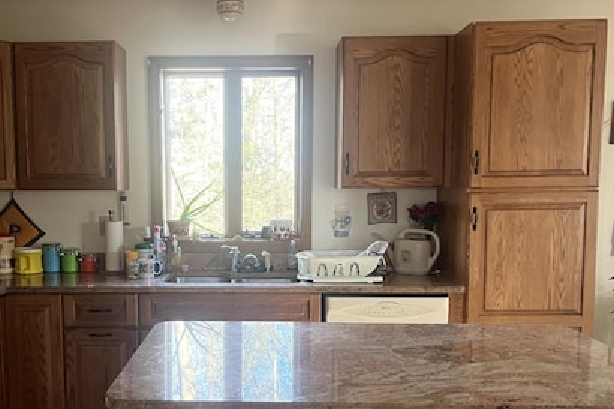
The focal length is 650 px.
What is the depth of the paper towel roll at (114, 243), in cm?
374.6
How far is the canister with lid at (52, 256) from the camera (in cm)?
374.0
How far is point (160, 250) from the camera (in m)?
3.729
